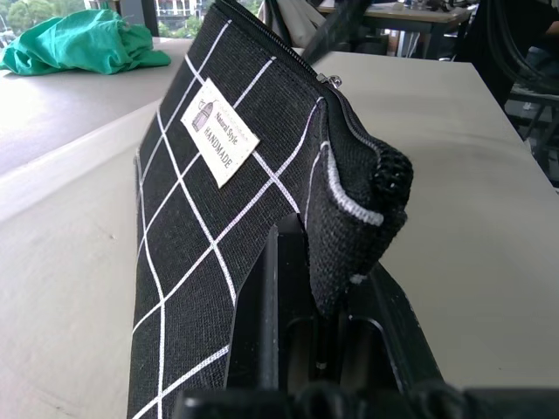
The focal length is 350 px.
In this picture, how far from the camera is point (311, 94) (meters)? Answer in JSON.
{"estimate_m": 0.119}
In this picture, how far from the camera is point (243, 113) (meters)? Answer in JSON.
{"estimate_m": 0.149}
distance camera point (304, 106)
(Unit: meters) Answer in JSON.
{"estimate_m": 0.120}
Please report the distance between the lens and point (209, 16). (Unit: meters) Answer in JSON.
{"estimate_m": 0.192}
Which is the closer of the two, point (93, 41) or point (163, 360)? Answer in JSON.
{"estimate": "point (163, 360)"}
